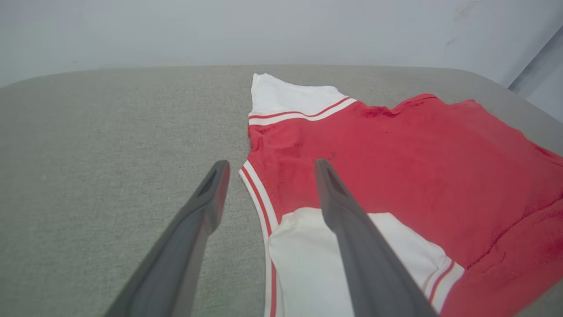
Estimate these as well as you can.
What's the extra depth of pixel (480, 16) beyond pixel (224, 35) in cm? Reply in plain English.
Compared with pixel (224, 35), pixel (480, 16) is farther from the lens by 10.8 centimetres.
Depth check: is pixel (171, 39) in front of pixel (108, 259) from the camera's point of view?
no
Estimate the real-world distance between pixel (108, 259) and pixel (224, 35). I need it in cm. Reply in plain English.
The distance separating pixel (108, 259) and pixel (224, 35) is roughly 53.7 centimetres.
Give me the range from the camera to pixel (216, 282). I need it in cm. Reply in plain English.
From the lens, pixel (216, 282) is about 15.7 centimetres away.
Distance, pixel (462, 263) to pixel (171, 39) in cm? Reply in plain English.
From pixel (462, 263) to pixel (171, 39) it is 66.2 centimetres.
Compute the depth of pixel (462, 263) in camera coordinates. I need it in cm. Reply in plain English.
By my estimate, pixel (462, 263) is 17.8 centimetres from the camera.
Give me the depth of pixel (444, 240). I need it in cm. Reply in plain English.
The camera's distance to pixel (444, 240) comes out to 19.2 centimetres.
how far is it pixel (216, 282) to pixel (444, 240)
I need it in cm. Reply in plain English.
Measured point to point, pixel (216, 282) and pixel (444, 240) are 20.1 centimetres apart.
